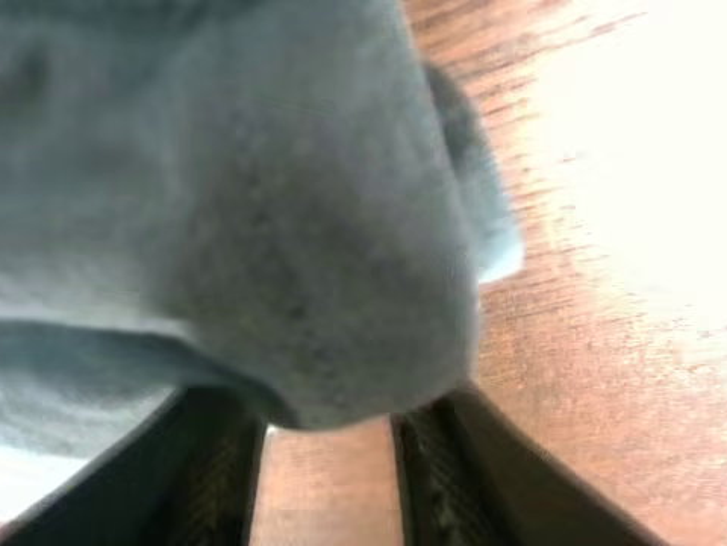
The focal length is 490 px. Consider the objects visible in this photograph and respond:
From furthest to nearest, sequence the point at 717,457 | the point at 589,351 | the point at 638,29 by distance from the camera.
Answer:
the point at 717,457 → the point at 589,351 → the point at 638,29

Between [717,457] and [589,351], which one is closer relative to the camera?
[589,351]

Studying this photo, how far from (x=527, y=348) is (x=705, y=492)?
0.09m

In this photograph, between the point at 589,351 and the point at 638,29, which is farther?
the point at 589,351

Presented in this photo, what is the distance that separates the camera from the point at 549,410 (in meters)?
0.11

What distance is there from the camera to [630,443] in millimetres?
119

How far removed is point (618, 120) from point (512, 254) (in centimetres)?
2.4

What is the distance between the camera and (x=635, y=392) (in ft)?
0.34

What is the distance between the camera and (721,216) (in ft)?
0.25

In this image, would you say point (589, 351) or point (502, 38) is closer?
point (502, 38)

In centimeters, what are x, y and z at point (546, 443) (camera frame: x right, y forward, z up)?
(4.3, 11.8, -4.0)

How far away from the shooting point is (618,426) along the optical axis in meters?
0.11

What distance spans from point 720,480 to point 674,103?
11.4 centimetres

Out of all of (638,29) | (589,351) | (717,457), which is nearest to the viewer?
(638,29)

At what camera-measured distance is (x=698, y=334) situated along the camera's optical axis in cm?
9.4

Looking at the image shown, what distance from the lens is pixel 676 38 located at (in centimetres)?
5.9

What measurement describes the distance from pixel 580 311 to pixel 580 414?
0.03 meters

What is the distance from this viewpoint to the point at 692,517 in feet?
0.49

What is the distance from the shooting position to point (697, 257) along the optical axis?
8.2cm

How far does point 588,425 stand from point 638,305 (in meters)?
0.04

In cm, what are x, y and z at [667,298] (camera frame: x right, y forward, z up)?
(5.2, 8.8, -0.4)

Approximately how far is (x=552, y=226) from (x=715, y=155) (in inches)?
0.88

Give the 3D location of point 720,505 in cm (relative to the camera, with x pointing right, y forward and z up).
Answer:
(9.9, 14.3, -6.5)
